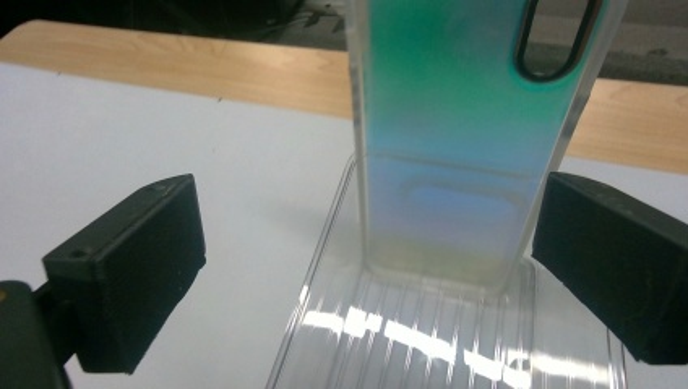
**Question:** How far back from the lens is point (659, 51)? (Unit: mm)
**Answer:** About 1187 millimeters

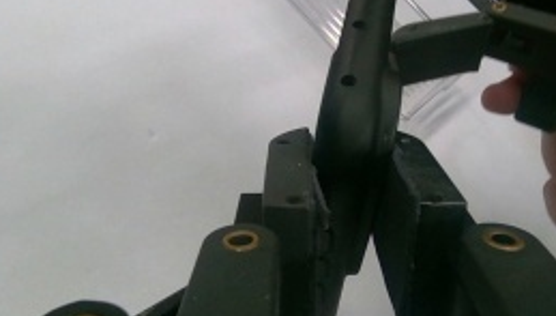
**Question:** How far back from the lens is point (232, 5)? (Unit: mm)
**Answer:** About 340 millimeters

